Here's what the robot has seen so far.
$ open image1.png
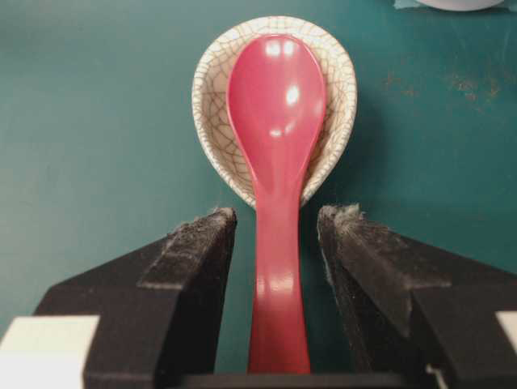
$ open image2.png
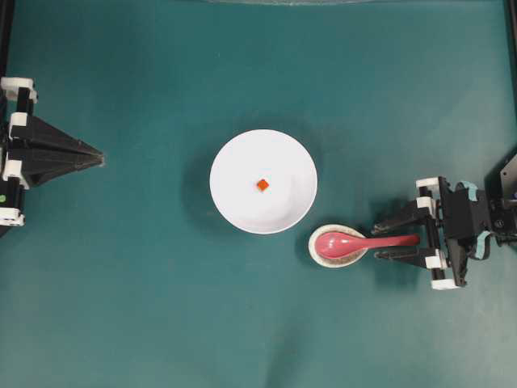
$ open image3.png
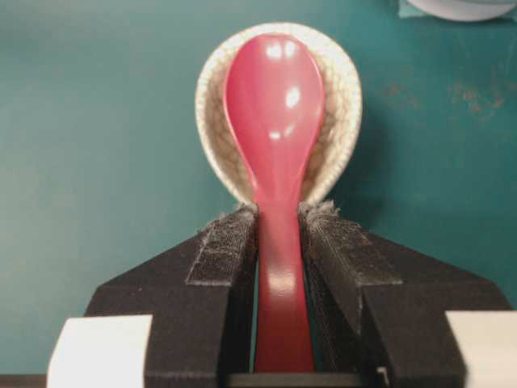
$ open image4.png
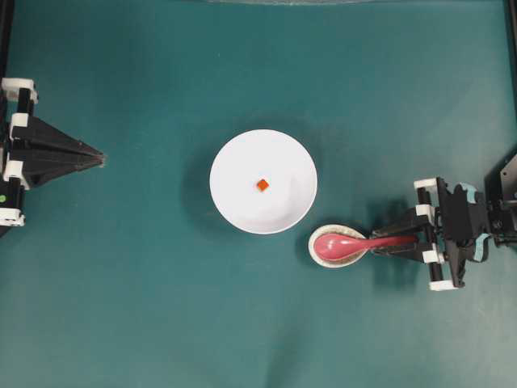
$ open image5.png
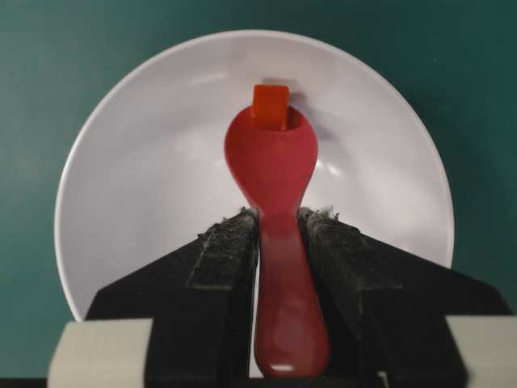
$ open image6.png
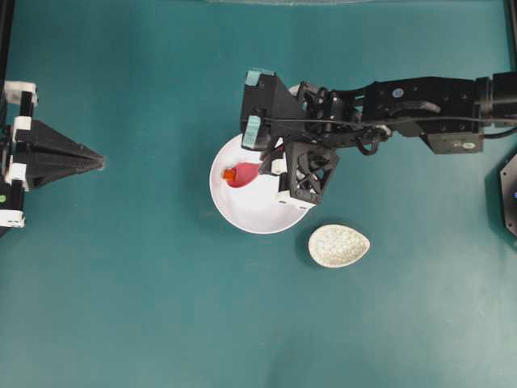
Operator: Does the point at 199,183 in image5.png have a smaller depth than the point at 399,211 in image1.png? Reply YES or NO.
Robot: NO
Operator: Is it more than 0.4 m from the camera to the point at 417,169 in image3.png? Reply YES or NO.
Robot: NO
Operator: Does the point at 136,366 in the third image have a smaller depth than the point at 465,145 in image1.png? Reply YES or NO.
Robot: YES
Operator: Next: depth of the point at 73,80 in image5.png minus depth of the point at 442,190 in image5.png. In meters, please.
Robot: 0.081 m
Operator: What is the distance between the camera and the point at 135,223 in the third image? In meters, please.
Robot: 0.203 m
